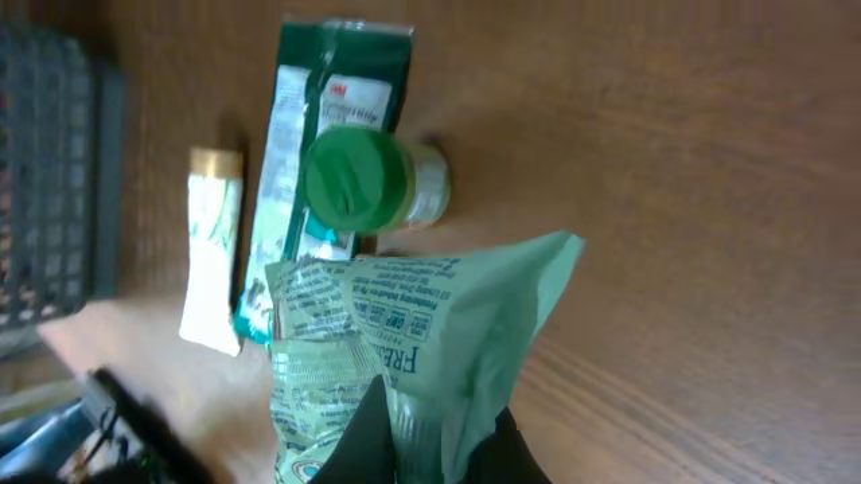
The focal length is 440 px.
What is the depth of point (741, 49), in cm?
22.7
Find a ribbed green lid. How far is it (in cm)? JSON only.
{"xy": [354, 167], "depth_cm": 25.8}
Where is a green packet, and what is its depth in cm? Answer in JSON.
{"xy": [455, 358], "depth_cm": 7.7}
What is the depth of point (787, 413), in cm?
22.3
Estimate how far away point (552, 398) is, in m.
0.29
